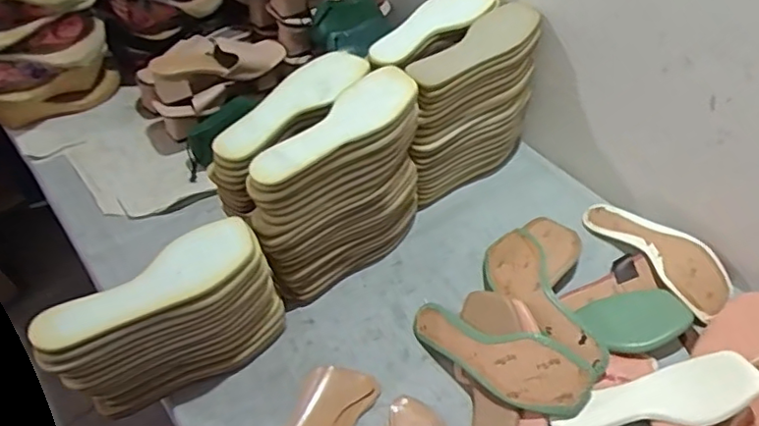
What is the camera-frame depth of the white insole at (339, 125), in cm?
70.3
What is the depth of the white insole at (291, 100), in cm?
74.5
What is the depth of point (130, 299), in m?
0.599
